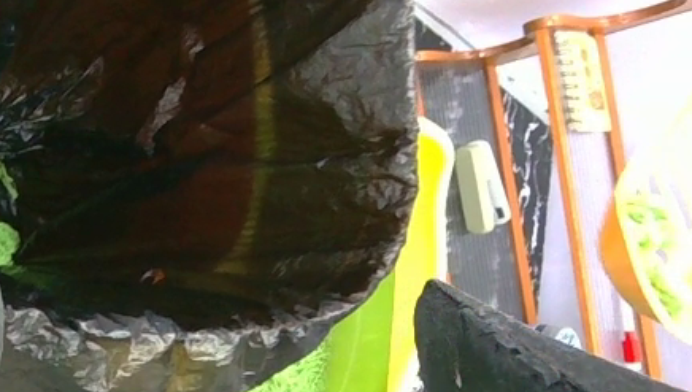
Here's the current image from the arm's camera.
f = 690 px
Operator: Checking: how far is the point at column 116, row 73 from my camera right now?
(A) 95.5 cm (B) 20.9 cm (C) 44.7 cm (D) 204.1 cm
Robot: (C)
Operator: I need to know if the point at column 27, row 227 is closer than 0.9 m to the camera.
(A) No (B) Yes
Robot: (B)
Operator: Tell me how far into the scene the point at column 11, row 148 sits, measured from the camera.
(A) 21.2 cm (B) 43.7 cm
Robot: (B)
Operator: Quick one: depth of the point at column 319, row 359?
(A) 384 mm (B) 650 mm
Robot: (B)
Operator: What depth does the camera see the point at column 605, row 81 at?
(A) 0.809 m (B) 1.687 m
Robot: (A)
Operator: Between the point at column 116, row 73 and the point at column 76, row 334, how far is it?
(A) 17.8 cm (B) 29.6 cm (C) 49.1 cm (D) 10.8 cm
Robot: (B)
